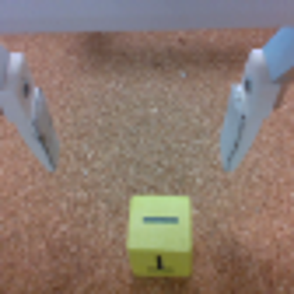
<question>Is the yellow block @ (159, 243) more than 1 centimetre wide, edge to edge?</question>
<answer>Yes</answer>
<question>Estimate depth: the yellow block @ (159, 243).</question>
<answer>Its depth is about 7.7 inches.</answer>
